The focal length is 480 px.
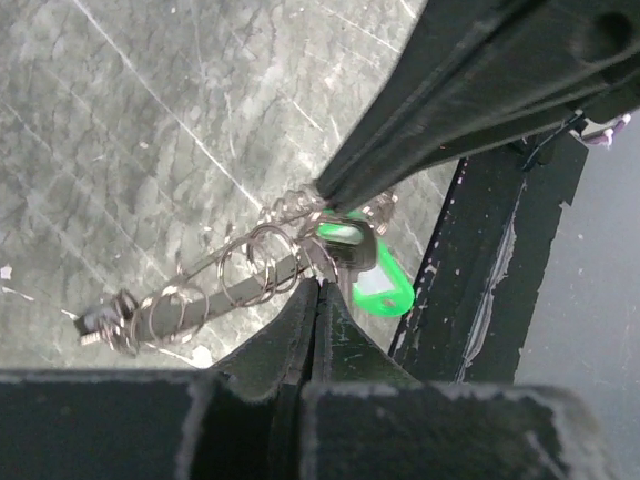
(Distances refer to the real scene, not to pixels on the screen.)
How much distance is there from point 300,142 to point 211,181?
0.073m

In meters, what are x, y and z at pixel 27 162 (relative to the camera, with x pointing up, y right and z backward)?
(0.047, -0.177, -0.296)

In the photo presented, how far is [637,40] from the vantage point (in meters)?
0.079

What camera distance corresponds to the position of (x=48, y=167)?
11.79 inches

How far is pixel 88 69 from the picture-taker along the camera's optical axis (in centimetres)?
31.2

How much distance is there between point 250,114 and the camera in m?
0.347

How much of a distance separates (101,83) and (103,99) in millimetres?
10

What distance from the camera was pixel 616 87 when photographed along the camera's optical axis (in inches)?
4.84

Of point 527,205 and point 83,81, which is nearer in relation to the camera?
point 83,81

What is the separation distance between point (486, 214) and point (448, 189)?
42mm

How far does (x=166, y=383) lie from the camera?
35 millimetres

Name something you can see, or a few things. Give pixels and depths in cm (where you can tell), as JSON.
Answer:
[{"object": "keyring", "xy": [243, 276]}, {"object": "green tag", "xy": [382, 293], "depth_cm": 16.6}, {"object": "dark-headed key", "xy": [352, 255], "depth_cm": 15.2}]

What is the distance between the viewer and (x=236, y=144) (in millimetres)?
341

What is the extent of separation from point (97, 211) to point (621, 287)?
0.470 meters

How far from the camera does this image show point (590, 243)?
1.476 feet

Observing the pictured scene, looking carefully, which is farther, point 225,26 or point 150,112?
point 225,26

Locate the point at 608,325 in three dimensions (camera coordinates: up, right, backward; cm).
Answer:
(-8.3, 27.9, -44.9)

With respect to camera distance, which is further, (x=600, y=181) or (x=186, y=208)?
(x=600, y=181)
